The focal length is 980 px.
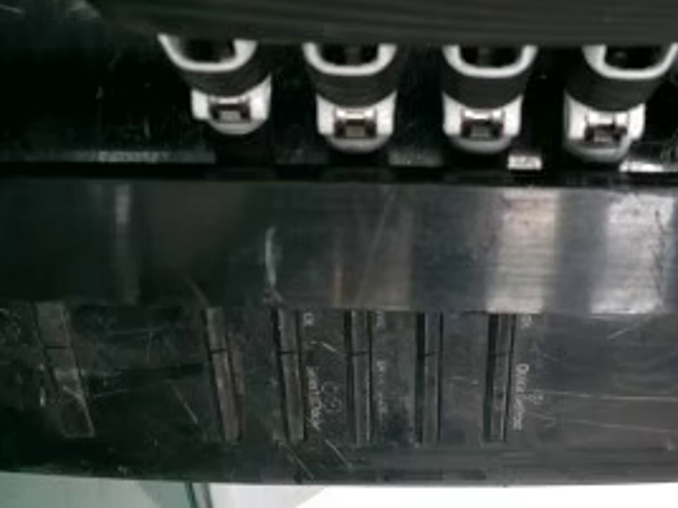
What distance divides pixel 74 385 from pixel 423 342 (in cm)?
9.2

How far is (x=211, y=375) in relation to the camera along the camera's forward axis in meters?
0.25

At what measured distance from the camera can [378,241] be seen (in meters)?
0.18

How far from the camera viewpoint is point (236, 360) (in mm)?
243

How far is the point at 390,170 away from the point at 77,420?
0.427 feet

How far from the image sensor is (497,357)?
0.24 m

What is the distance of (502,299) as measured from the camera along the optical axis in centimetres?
18.4

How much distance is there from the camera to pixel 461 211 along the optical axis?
0.573 ft

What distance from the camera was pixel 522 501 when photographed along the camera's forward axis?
0.95 metres

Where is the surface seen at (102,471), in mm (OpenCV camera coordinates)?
(-68, 62, 273)

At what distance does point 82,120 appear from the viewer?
0.618ft

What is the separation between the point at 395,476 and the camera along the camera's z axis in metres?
0.27

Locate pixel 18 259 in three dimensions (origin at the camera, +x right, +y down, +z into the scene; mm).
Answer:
(-65, 1, 194)

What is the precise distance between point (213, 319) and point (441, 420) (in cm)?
6.5

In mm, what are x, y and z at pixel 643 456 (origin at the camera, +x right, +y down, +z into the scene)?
(82, 56, 254)

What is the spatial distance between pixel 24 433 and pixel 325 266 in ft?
0.41

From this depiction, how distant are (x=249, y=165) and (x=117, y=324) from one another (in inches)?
2.97
